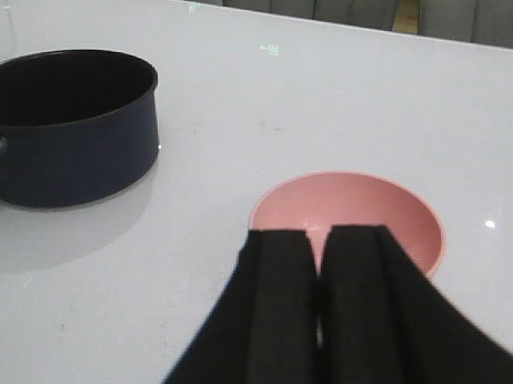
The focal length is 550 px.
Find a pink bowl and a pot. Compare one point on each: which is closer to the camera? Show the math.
Pink bowl: pixel (317, 201), depth: about 43.0 cm
Pot: pixel (94, 93), depth: about 58.9 cm
Compare the depths: 43.0 < 58.9
Answer: pink bowl
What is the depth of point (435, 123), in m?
0.638
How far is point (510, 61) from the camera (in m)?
0.824
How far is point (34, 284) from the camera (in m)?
0.395
